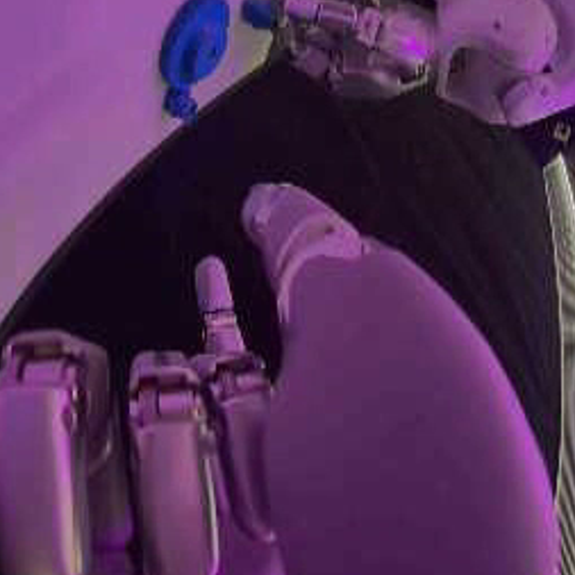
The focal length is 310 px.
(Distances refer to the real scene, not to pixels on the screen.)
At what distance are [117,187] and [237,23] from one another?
0.151m

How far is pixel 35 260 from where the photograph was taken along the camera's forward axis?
0.578ft

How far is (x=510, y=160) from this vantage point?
1.613m

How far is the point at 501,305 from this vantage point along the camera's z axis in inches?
41.89

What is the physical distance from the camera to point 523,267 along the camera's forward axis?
4.131ft

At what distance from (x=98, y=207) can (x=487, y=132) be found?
2.026 meters

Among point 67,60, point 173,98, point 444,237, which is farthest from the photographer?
point 444,237

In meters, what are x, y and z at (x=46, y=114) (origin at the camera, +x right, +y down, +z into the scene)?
(-0.123, -0.074, 0.124)

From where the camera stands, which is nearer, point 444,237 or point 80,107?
point 80,107

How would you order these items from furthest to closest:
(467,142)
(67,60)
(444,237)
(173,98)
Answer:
(467,142) > (444,237) > (173,98) > (67,60)

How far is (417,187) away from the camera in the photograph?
3.391 feet

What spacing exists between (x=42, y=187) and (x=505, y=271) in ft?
4.886

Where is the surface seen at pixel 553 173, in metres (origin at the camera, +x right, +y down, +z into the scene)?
(2.087, -0.775, 1.855)

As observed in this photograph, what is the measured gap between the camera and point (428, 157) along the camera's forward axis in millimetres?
1135

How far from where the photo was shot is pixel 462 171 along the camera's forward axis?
4.070 ft

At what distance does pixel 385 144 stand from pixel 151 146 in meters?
0.966

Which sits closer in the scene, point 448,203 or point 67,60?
point 67,60

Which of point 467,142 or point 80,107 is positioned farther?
point 467,142

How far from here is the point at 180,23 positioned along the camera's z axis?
165 millimetres

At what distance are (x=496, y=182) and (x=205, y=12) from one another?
170.4cm

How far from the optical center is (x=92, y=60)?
0.131m

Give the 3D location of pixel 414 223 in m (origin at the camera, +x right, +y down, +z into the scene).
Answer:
(0.415, -0.172, 0.959)

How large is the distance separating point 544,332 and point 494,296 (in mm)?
480
